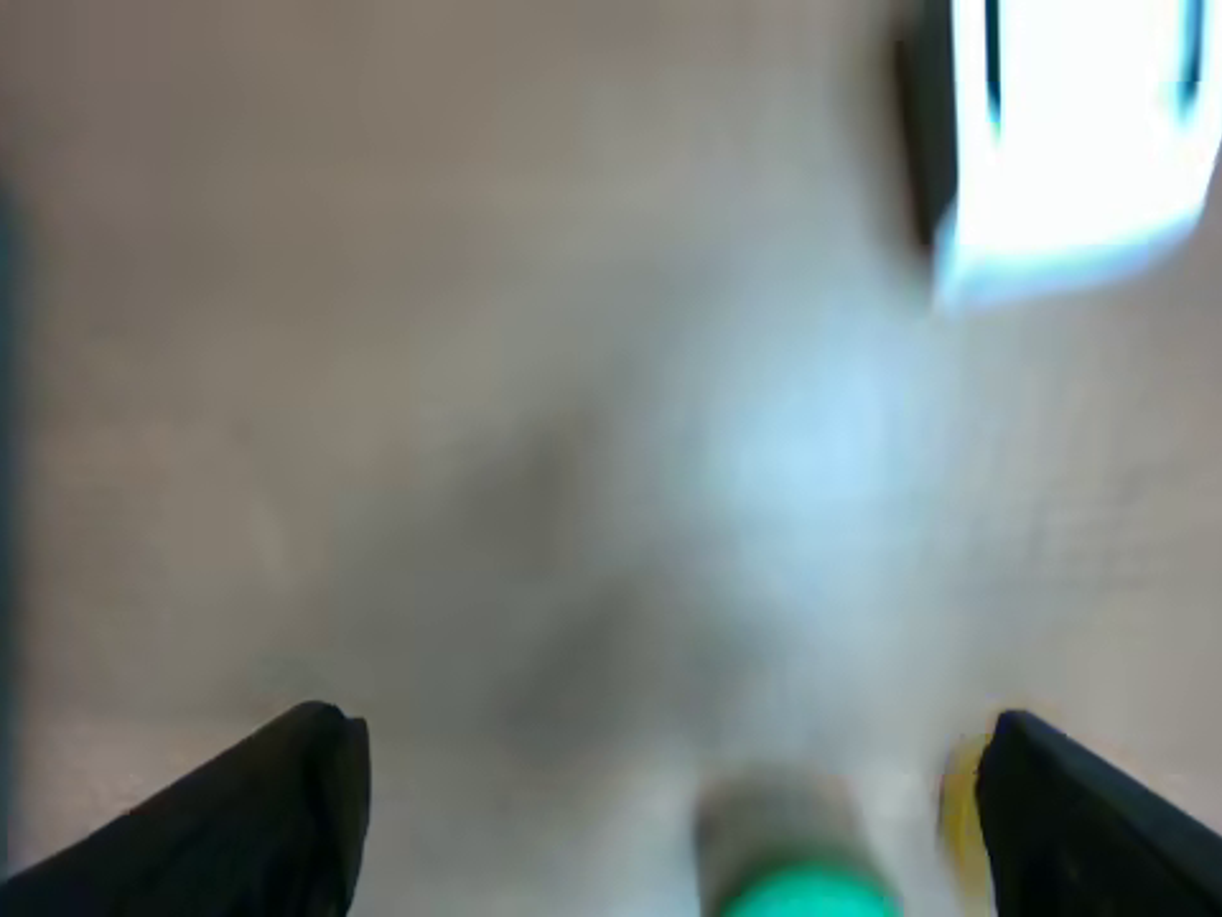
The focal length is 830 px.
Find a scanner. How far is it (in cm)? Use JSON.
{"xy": [1078, 128], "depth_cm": 26.3}
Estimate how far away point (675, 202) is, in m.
0.331
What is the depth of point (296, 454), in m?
0.331
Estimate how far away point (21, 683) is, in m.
0.330
